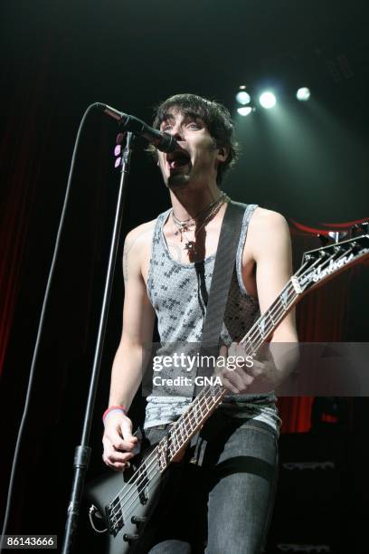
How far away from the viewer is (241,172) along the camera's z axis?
5.26 m

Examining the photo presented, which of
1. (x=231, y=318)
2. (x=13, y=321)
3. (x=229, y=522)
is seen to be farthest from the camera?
(x=13, y=321)

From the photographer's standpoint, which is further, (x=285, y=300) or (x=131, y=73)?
(x=131, y=73)

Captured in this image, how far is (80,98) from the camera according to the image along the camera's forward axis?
407 cm

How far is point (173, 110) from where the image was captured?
94.6 inches

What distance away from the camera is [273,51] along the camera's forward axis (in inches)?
176

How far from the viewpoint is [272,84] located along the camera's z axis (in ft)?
15.5

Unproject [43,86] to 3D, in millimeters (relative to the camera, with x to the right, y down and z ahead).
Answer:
(-1022, -1383, 3816)

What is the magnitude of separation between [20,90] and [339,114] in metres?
2.85

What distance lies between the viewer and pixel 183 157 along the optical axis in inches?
86.7

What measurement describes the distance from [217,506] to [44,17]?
355cm

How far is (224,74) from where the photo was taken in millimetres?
4586

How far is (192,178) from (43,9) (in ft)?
7.94

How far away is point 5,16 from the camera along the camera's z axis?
3629 mm

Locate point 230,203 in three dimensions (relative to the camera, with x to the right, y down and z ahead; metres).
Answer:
(0.20, -0.32, 2.28)

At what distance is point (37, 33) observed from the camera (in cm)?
381

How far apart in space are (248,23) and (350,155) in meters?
1.61

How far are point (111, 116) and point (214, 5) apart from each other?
280 cm

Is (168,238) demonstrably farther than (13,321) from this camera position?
No

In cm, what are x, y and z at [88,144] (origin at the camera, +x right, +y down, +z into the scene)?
(-77, -105, 418)

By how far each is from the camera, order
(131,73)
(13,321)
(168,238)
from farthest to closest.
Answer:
(131,73) → (13,321) → (168,238)

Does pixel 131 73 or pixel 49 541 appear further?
pixel 131 73

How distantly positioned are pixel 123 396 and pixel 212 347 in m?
0.53
